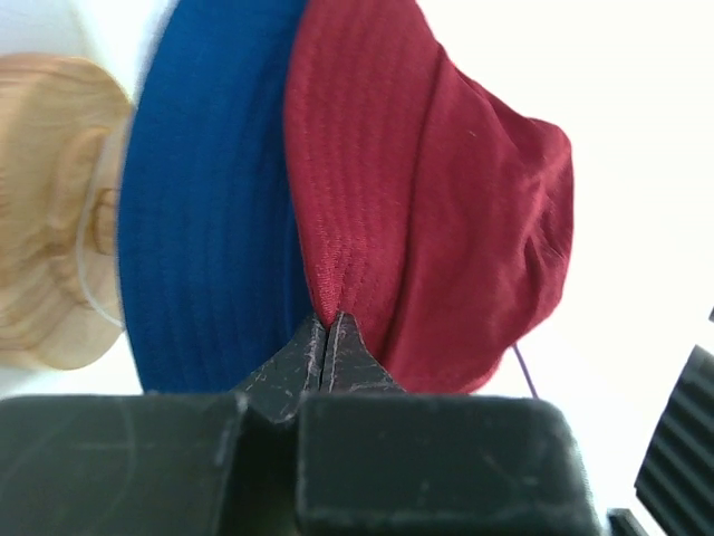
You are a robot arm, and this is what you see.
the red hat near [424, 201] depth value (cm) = 16.5
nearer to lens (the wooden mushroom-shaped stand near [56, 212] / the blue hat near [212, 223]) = blue hat
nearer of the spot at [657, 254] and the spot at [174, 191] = spot at [174, 191]
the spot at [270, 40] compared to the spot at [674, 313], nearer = spot at [270, 40]
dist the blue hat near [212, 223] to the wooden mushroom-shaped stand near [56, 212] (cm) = 9.0
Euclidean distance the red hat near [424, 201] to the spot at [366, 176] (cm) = 2.7
